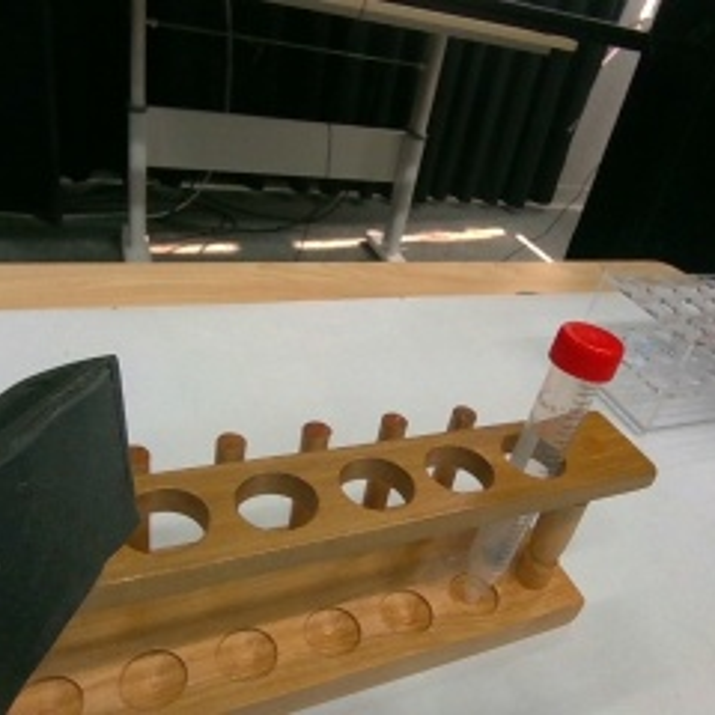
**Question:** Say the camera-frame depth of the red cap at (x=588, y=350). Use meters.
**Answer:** 0.194m.

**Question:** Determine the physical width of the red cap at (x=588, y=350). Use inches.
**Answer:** 0.8in.

